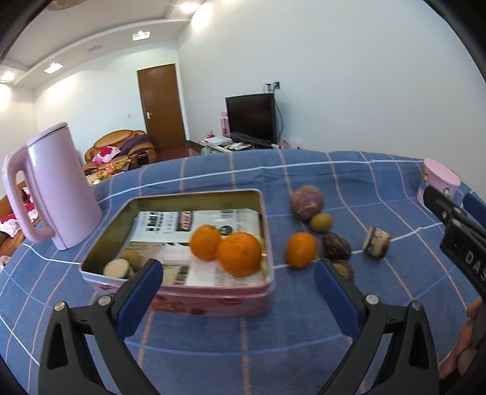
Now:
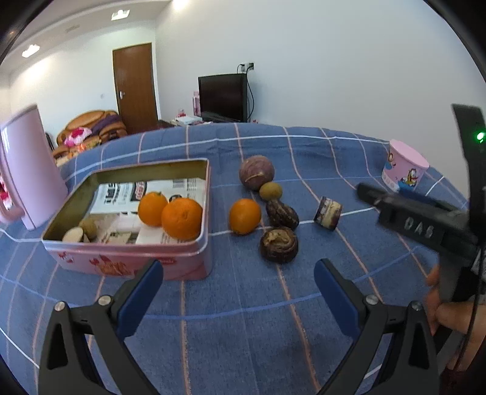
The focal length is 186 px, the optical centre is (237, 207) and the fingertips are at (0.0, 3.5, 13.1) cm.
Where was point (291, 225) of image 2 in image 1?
[345, 256]
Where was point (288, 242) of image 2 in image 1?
[346, 276]
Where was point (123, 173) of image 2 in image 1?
[166, 200]
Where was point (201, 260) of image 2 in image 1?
[266, 299]
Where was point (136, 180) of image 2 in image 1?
[180, 209]
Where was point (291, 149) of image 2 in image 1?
[335, 176]
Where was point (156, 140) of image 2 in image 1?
[199, 167]
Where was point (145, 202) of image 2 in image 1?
[198, 236]
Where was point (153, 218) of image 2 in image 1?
[207, 253]
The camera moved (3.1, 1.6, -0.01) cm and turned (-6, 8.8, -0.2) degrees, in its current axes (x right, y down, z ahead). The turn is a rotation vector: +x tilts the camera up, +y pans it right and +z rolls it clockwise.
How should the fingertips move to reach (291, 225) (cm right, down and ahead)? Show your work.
Same point in image 1: (345, 256)
Lens distortion: too large to triangulate
Depth by eye ≈ 19.0 cm
Right of the camera = (x - centre x) * depth / focal length = (291 - 237) * 19.0 / 186 = 5.5 cm
Down from the camera = (y - centre y) * depth / focal length = (225 - 207) * 19.0 / 186 = 1.8 cm
Offset = (right, down, depth) - fingertips = (5.5, 1.8, 19.0) - (0.0, 3.5, 13.1) = (5.5, -1.7, 5.9) cm
Would the fingertips close on that exact spot? no
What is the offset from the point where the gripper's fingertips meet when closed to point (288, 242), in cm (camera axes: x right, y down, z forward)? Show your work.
Same point in image 1: (346, 276)
Lens distortion: too large to triangulate
Depth by eye ≈ 16.4 cm
Right of the camera ≈ 4.6 cm
Down from the camera ≈ 3.2 cm
Offset = (right, down, depth) - fingertips = (4.6, 3.2, 16.4) - (0.0, 3.5, 13.1) = (4.6, -0.3, 3.3) cm
Would the fingertips close on that exact spot? no
